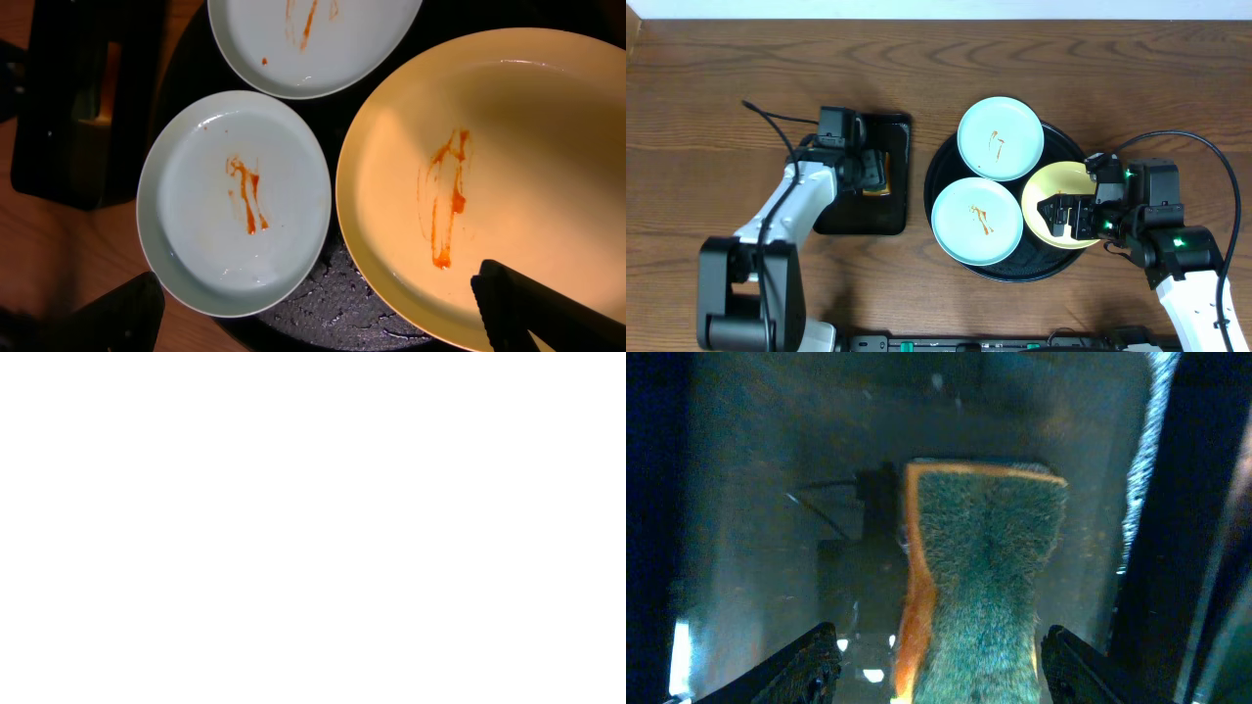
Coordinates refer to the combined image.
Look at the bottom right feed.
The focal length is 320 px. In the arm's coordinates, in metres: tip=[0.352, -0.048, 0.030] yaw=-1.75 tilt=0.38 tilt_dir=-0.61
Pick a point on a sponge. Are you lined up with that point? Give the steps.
Sponge: pixel (982, 577)
Going straight down, the gripper lands at: (932, 625)
Error right in the image ≈ 0.016 m
Error up in the image ≈ 0.016 m
Image right, in the arm's axes = (cos(yaw), sin(yaw)) = (cos(-1.75), sin(-1.75)) = (-0.178, -0.984)
Image up, in the arm's axes = (-sin(yaw), cos(yaw)) = (0.984, -0.178)
Move = error right * image right + error up * image up = 0.016 * (-0.178, -0.984) + 0.016 * (0.984, -0.178) = (0.013, -0.019) m
Goal = tip + move = (0.352, -0.048) + (0.013, -0.019) = (0.365, -0.067) m
Length of the move = sqrt(0.013^2 + (-0.019)^2) = 0.023 m
Lined up (within 0.02 m)? 0.023 >= 0.02, so no
